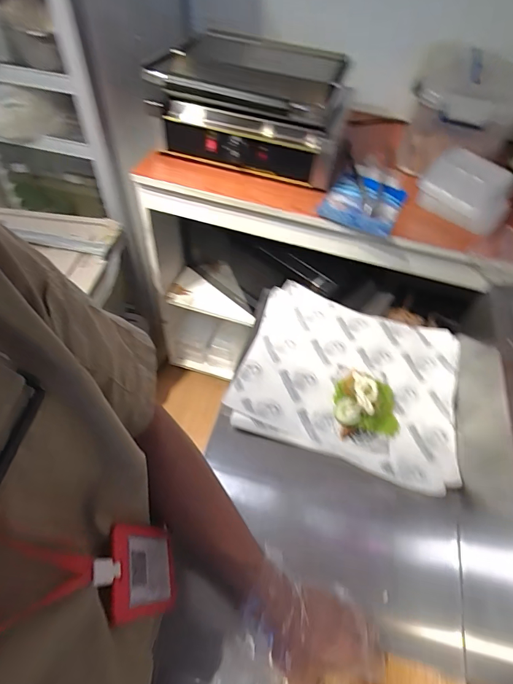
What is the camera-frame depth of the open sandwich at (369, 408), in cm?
62.7
